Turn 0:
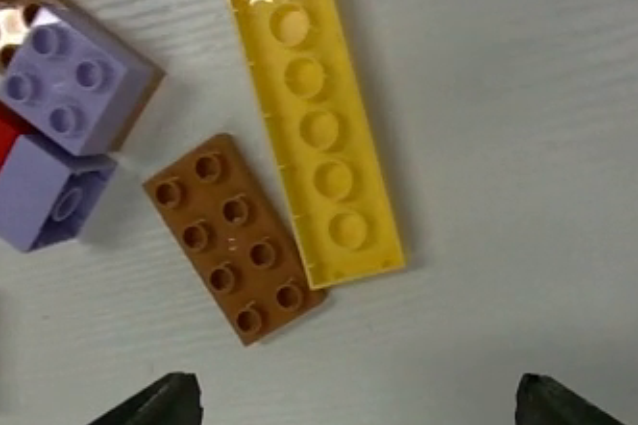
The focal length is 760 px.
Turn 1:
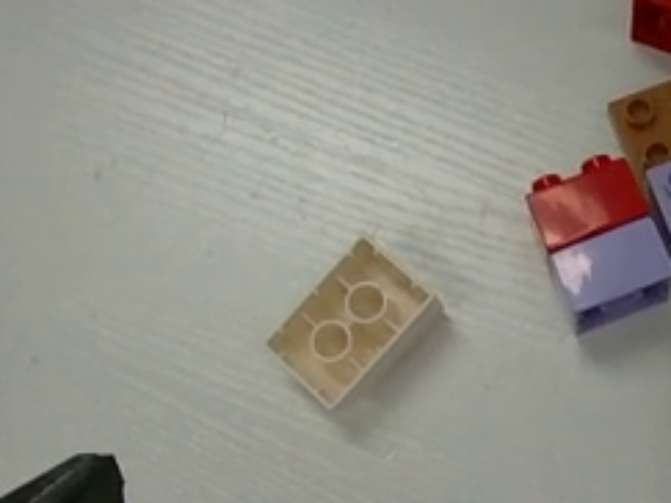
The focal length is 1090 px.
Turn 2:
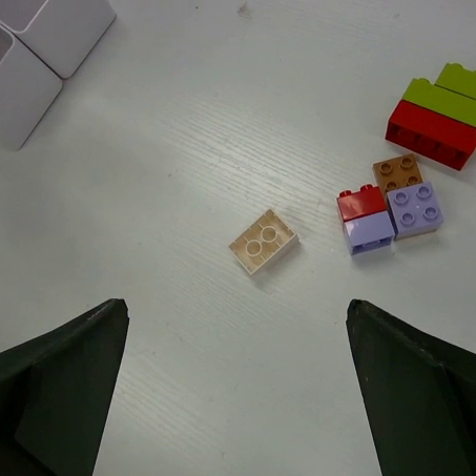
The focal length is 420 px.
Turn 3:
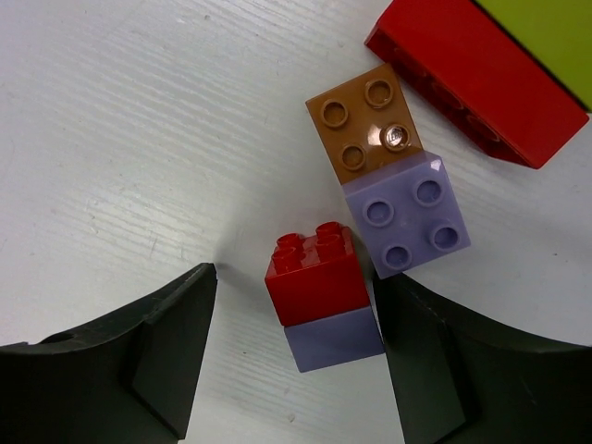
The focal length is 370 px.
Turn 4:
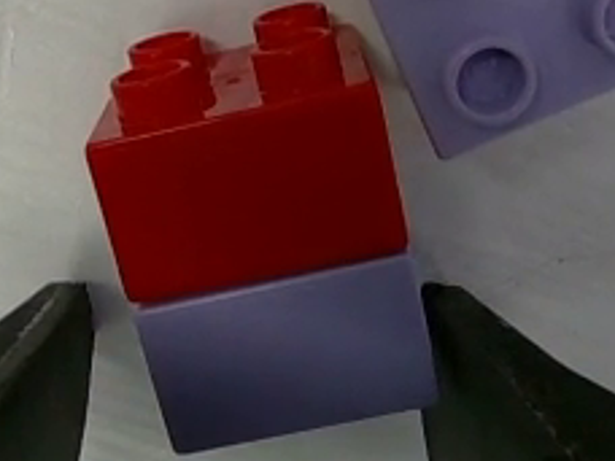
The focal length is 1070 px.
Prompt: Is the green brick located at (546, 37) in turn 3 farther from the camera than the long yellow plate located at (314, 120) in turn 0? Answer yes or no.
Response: no

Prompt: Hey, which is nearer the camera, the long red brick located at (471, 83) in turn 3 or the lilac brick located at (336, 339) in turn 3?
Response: the long red brick

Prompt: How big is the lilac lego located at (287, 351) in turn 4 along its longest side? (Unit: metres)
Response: 0.031 m

